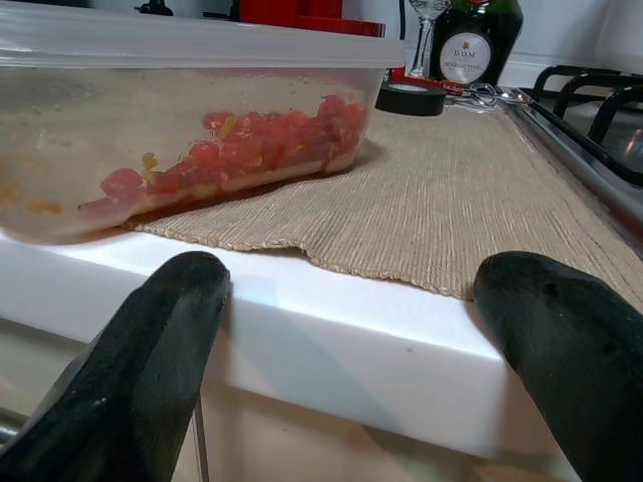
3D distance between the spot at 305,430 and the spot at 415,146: 0.18 m.
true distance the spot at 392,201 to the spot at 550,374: 0.10 m.
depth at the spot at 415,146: 0.26 m.
